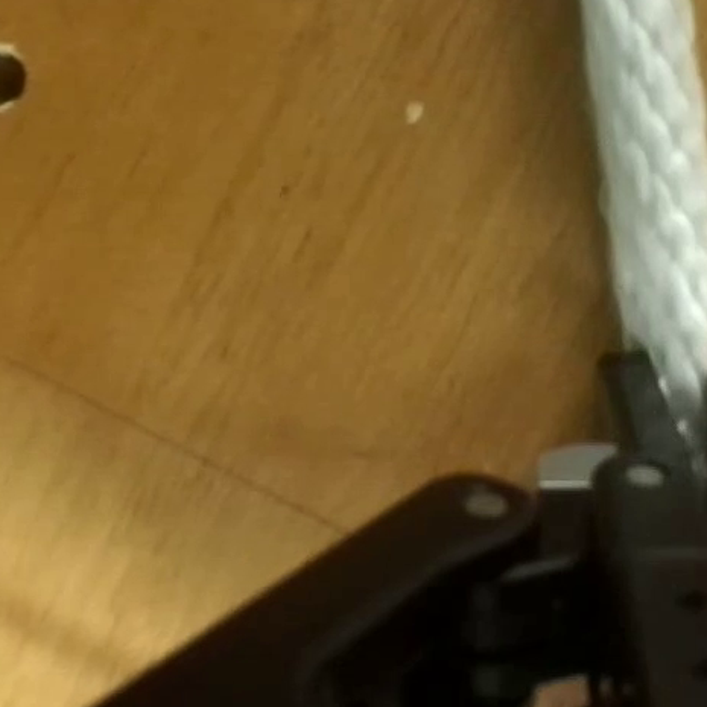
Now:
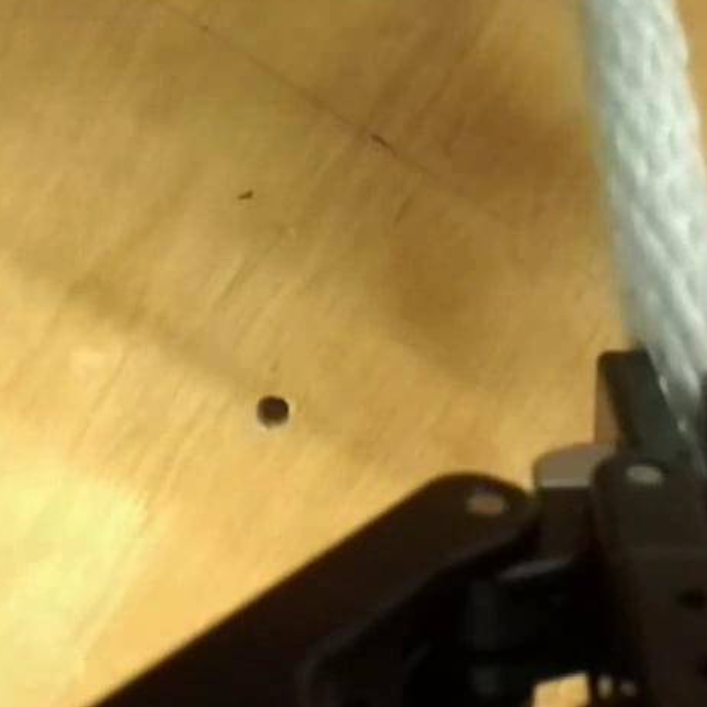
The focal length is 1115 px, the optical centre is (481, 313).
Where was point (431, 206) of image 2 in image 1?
hidden
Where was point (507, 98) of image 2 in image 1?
hidden
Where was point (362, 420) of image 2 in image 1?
out of view
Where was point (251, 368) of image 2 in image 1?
out of view
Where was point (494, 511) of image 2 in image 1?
on the gripper
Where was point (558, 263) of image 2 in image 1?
out of view
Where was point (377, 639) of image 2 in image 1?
on the gripper
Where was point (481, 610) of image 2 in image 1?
on the gripper
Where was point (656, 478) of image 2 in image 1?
on the gripper
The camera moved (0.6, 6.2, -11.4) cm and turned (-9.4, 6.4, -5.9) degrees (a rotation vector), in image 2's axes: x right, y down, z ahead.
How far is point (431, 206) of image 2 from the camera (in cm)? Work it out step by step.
Same point in image 1: hidden, so can't triangulate
Estimated depth ~ 30.2 cm
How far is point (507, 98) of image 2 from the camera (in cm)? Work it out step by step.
Same point in image 1: hidden, so can't triangulate
Estimated depth ~ 29.6 cm
